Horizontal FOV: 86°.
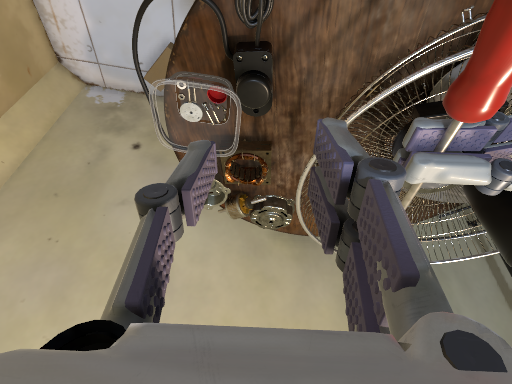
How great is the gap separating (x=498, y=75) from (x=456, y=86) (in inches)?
0.70

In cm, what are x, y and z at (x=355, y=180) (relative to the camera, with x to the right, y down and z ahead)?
(3.4, -0.4, 9.2)

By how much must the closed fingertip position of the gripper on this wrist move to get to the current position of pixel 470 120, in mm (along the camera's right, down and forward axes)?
(108, -29, 12)

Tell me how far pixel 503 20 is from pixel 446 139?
6.7 cm

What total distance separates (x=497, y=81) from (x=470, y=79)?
11 millimetres

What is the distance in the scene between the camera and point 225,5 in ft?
1.117

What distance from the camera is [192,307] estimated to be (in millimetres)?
651

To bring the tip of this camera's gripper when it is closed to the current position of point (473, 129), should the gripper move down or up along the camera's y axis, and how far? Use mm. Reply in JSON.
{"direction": "up", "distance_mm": 29}

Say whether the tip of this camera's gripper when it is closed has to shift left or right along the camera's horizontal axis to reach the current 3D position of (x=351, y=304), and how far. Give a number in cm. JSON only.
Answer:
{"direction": "right", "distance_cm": 2.7}

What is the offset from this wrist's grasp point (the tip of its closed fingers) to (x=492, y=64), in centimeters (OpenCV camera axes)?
(10.3, -4.9, -0.7)

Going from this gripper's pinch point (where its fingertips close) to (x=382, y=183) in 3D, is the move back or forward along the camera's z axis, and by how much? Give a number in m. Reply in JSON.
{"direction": "back", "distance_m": 0.047}

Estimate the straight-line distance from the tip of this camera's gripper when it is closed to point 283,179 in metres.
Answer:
0.464

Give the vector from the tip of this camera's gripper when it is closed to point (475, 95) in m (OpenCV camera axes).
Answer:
(0.104, -0.039, 0.004)

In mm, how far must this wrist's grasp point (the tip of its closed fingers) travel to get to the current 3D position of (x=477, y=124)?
140

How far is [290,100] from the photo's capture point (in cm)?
43.9

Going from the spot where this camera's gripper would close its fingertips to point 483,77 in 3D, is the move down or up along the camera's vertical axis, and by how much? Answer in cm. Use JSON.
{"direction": "up", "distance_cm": 4.5}

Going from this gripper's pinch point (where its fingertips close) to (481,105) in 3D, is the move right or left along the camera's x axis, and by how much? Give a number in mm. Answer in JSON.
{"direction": "right", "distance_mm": 108}

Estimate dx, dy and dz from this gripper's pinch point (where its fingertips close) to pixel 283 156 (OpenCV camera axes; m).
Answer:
(0.051, -0.061, 0.407)

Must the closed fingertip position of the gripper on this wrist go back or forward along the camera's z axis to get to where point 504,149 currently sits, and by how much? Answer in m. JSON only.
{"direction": "forward", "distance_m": 0.061}

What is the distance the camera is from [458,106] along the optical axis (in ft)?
0.464
